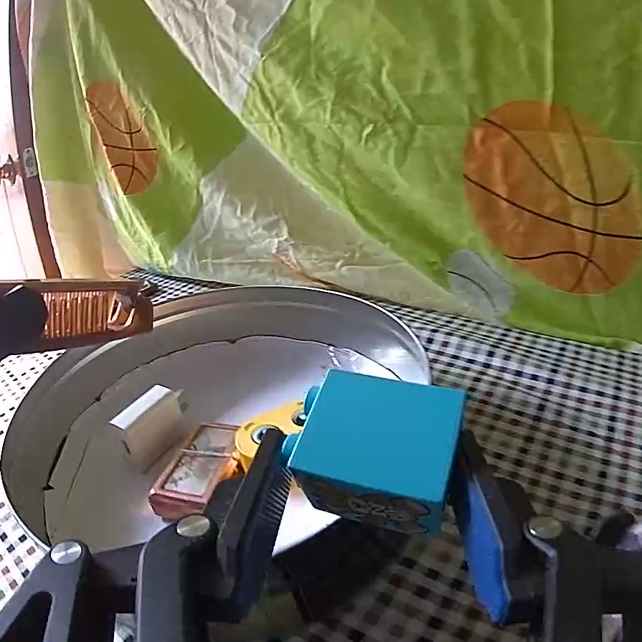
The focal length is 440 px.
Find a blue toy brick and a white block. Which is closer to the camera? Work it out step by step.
Blue toy brick: pixel (374, 447), depth ≈ 10.2 cm
White block: pixel (147, 425), depth ≈ 25.0 cm
Comparison: 10.2 < 25.0
Answer: blue toy brick
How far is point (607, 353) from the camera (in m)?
0.359
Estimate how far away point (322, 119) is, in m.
0.367
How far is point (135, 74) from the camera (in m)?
0.429
